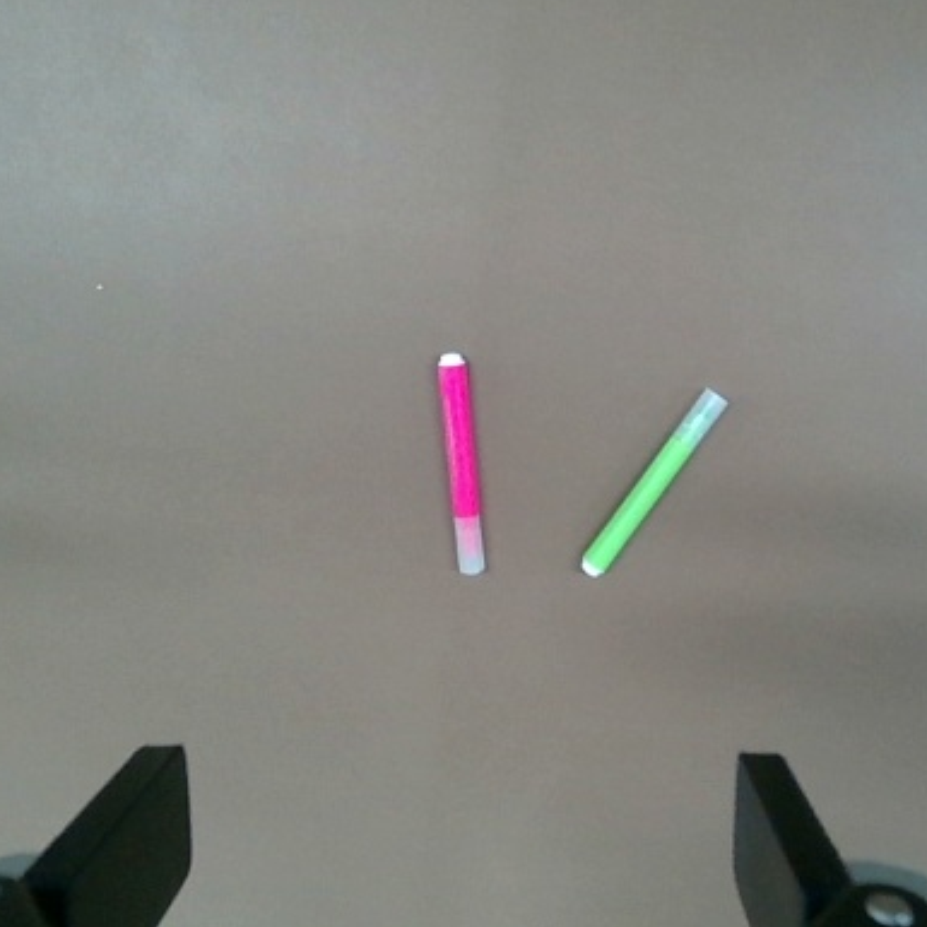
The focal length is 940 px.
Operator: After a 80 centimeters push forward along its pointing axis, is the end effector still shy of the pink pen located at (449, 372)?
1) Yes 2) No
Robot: 2
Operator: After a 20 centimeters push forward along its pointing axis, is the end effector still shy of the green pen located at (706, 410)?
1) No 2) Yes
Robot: 2
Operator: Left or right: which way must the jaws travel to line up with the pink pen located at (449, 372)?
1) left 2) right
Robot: 1
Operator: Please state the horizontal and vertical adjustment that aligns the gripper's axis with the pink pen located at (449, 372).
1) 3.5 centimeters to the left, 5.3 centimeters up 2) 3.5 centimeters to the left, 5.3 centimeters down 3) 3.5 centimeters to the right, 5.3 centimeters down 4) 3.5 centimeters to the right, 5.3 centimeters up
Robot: 1
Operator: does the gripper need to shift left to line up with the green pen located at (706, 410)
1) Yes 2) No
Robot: 2
